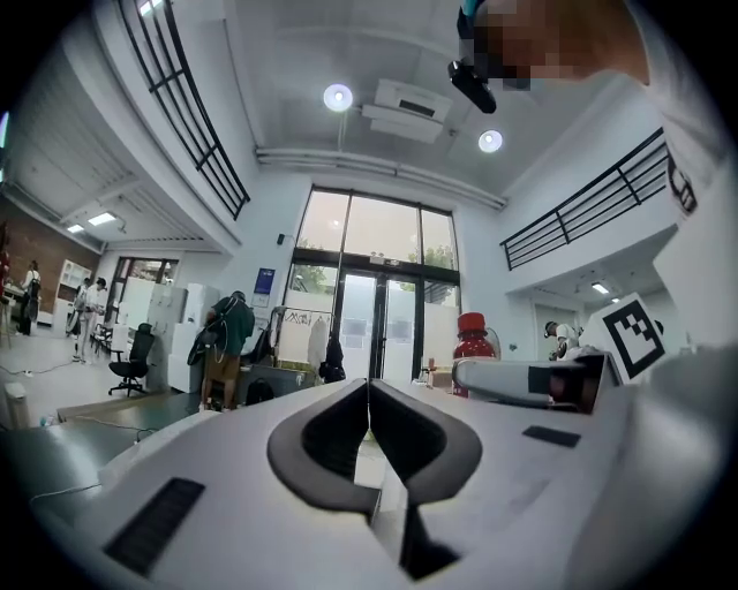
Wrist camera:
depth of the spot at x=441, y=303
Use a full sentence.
From the lens, the spot at x=441, y=303 is about 3.352 metres away.
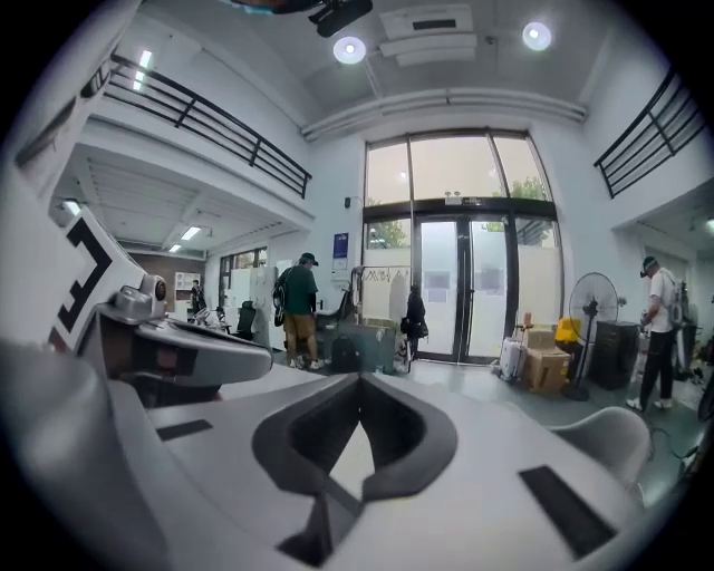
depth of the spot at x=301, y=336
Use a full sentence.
From the lens, the spot at x=301, y=336 is about 2.226 metres away.
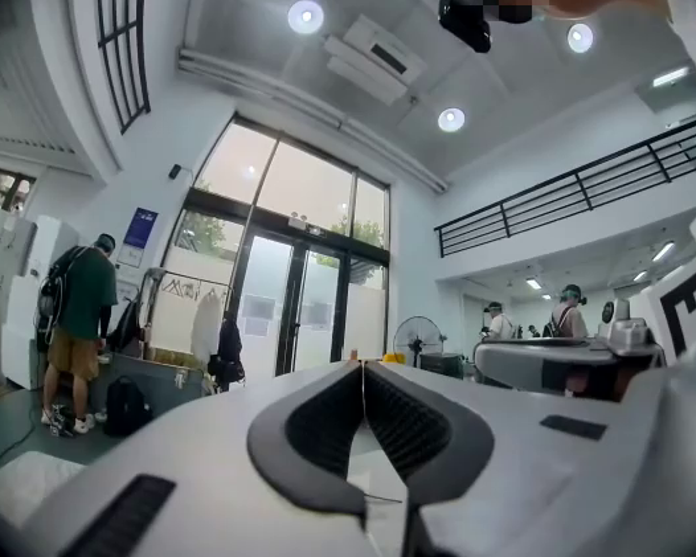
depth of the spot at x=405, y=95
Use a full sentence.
From the lens, the spot at x=405, y=95 is about 2.915 metres away.
